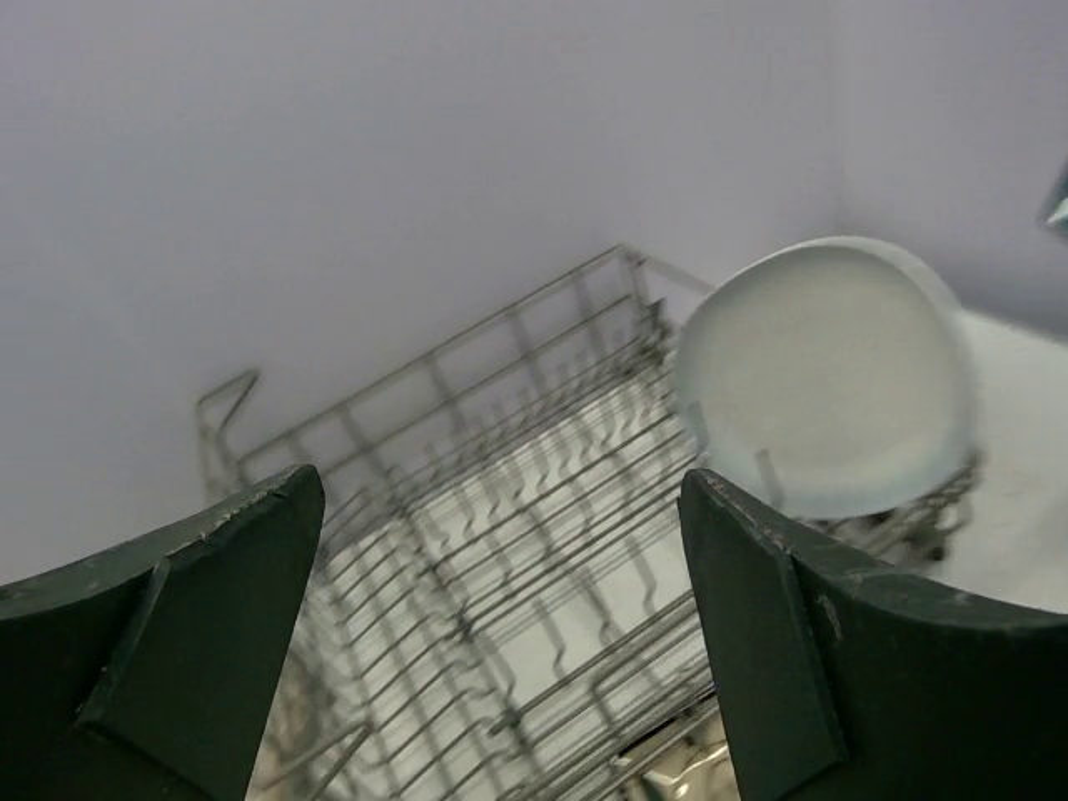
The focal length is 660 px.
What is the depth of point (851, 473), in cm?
46.2
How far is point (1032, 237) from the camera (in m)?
0.674
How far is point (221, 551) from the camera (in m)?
0.102
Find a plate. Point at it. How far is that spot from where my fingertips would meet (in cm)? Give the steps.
Where the fingertips would meet: at (497, 480), depth ≈ 14.9 cm
Plate: at (825, 374), depth ≈ 46.5 cm
Ahead = object depth - fingertip depth = 46.5 - 14.9 = 31.6 cm
Right of the fingertips ≈ 22.2 cm
Down from the fingertips ≈ -4.0 cm
Total distance = sqrt(ahead^2 + right^2 + down^2) = sqrt(31.6^2 + 22.2^2 + (-4.0)^2) = 38.8 cm
